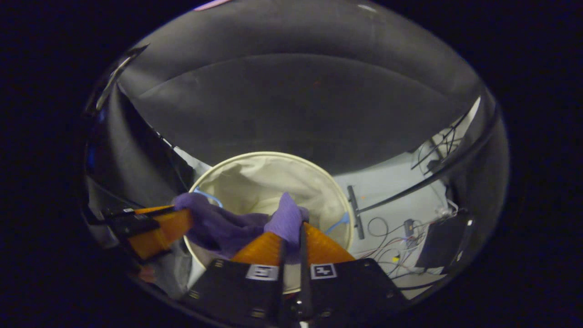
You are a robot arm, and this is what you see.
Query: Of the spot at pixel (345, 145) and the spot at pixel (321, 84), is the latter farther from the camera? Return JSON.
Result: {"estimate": false}
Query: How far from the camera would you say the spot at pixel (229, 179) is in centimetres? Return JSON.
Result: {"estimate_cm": 35.1}
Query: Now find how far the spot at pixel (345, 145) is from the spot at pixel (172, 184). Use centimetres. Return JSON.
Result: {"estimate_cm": 79.7}
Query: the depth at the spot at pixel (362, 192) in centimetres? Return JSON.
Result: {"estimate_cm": 76.5}
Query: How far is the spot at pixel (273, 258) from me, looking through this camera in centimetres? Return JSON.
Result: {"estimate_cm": 8.4}
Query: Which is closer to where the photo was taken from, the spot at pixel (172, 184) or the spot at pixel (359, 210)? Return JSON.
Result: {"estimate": "spot at pixel (172, 184)"}
